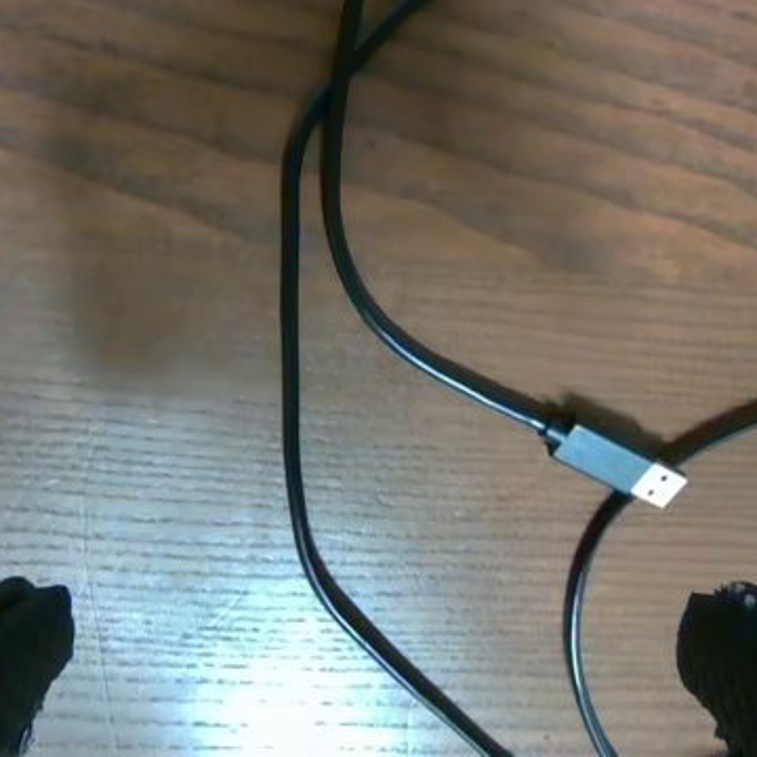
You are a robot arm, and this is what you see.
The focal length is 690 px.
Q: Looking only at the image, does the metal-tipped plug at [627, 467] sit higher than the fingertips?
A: yes
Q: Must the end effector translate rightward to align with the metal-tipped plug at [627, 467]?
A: yes
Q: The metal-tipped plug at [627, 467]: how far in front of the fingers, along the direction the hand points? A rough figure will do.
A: approximately 4 in
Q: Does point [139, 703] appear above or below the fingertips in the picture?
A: below
